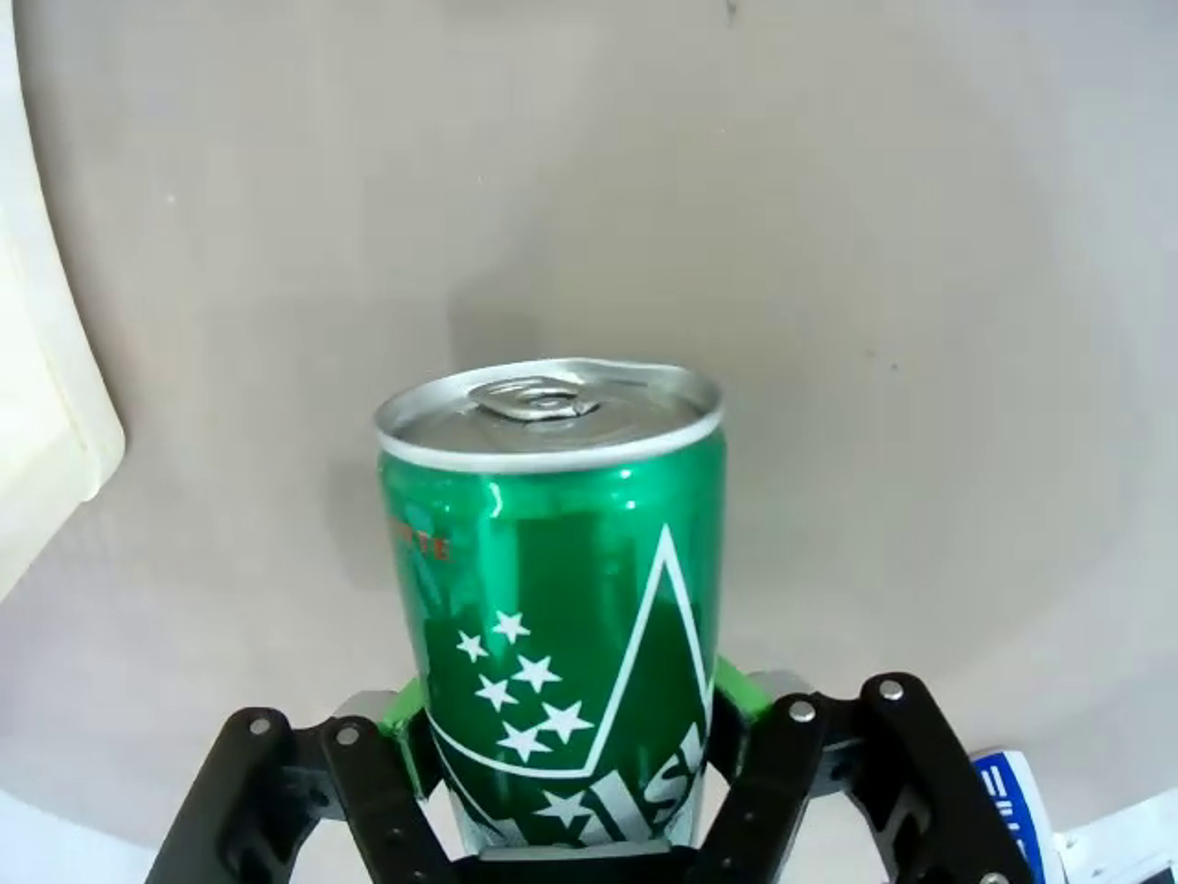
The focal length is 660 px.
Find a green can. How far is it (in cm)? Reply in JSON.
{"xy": [554, 487], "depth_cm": 8.3}
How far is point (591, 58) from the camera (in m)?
0.103
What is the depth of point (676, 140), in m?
0.112
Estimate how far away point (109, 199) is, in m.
0.114
